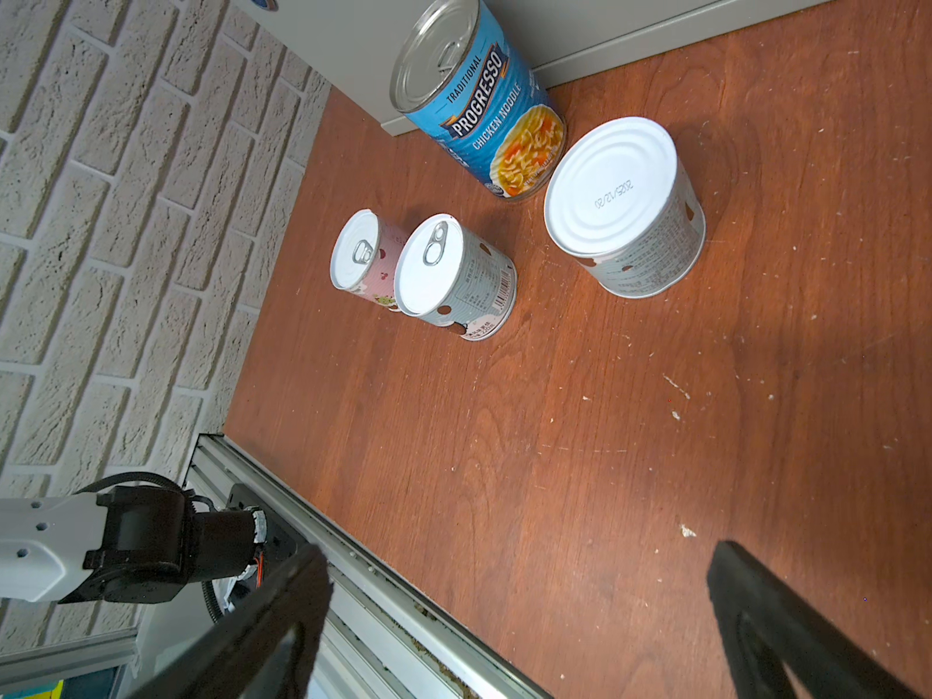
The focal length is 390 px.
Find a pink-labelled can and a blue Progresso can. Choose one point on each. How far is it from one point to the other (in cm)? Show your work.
Pink-labelled can: at (371, 241), depth ≈ 35.1 cm
Blue Progresso can: at (465, 88), depth ≈ 24.8 cm
Offset in the image plane ≈ 11.7 cm
Depth offset = 35.1 - 24.8 = 10.3 cm
Straight-line distance = √(offset in the image plane² + depth offset²) = √(11.7² + 10.3²) = 15.6 cm
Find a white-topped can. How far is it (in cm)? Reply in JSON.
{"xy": [624, 214], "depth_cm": 20.1}
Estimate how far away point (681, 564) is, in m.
0.20
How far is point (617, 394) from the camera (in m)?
0.24
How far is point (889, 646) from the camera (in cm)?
15.2
